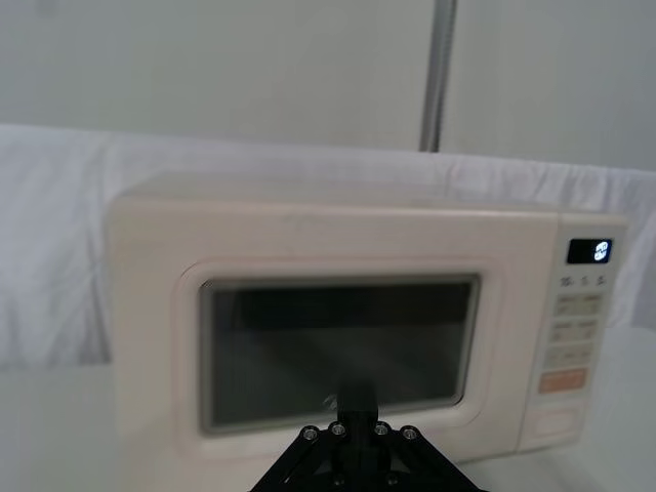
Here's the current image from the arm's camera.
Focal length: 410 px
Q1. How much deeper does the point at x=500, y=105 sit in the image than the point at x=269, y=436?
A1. Relative to the point at x=269, y=436, the point at x=500, y=105 is further back by 625 millimeters.

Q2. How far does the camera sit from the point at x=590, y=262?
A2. The depth at the point at x=590, y=262 is 370 millimeters.

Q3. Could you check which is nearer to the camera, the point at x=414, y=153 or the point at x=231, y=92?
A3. When the point at x=414, y=153 and the point at x=231, y=92 are compared by distance to the camera, the closer is the point at x=414, y=153.

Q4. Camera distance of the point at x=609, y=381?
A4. From the lens, the point at x=609, y=381 is about 586 millimeters away.

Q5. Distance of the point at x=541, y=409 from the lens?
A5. The range from the camera to the point at x=541, y=409 is 393 millimeters.

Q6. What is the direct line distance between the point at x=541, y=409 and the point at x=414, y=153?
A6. Taking depth into account, the point at x=541, y=409 and the point at x=414, y=153 are 436 millimeters apart.

